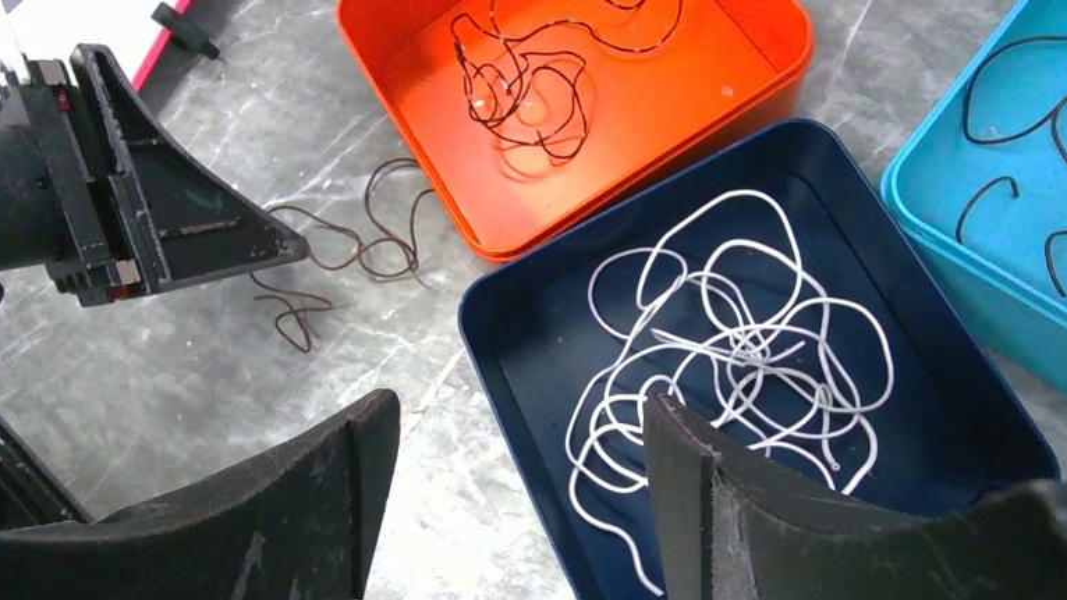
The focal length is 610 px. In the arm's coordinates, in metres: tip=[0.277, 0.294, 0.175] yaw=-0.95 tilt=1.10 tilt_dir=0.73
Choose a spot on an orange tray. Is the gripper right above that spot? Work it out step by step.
Orange tray: pixel (681, 98)
Where the gripper would land: (597, 435)
Offset right in the picture ~ 0.050 m
Offset up in the picture ~ 0.181 m
Picture right, in the arm's axes = (cos(yaw), sin(yaw)) = (cos(-0.95), sin(-0.95)) = (0.582, -0.813)
Picture up, in the arm's axes = (-sin(yaw), cos(yaw)) = (0.813, 0.582)
Move = offset right * picture right + offset up * picture up = 0.050 * (0.582, -0.813) + 0.181 * (0.813, 0.582) = (0.176, 0.065) m
Target = tip + move = (0.277, 0.294) + (0.176, 0.065) = (0.453, 0.359) m
Length of the move = sqrt(0.176**2 + 0.065**2) = 0.188 m
Lined up (within 0.02 m)? 0.188 >= 0.02, so no
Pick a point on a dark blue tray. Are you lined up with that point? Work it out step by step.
Dark blue tray: pixel (964, 446)
Where the gripper would land: (597, 435)
Offset right in the picture ~ 0.164 m
Offset up in the picture ~ -0.006 m
Picture right, in the arm's axes = (cos(yaw), sin(yaw)) = (cos(-0.95), sin(-0.95)) = (0.582, -0.813)
Picture up, in the arm's axes = (-sin(yaw), cos(yaw)) = (0.813, 0.582)
Move = offset right * picture right + offset up * picture up = 0.164 * (0.582, -0.813) + (-0.006) * (0.813, 0.582) = (0.091, -0.137) m
Target = tip + move = (0.277, 0.294) + (0.091, -0.137) = (0.368, 0.157) m
Length of the move = sqrt(0.091**2 + (-0.137)**2) = 0.164 m
Lined up (within 0.02 m)? 0.164 >= 0.02, so no
